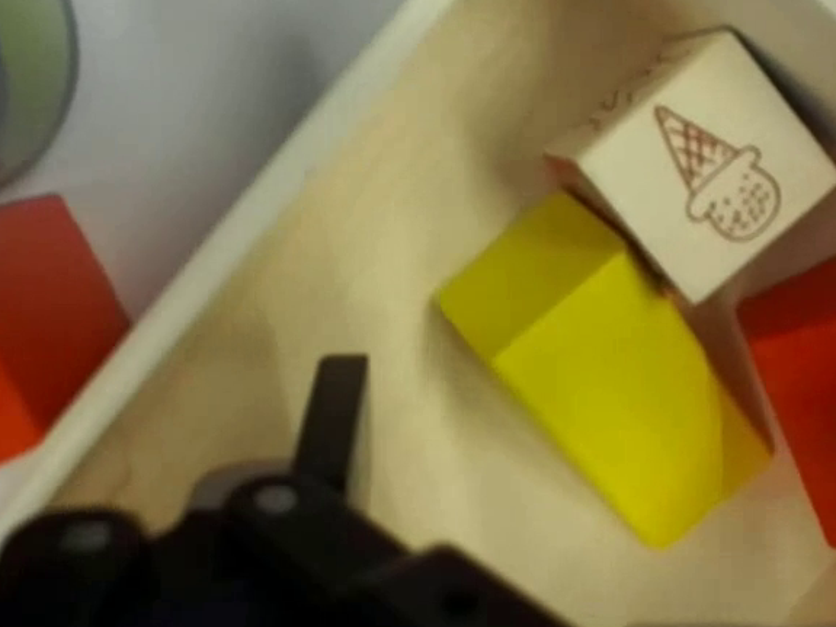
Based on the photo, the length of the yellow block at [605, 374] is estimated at 0.055 meters.
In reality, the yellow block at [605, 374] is 0.027 meters wide.
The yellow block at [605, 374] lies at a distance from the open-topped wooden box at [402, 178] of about 0.047 meters.
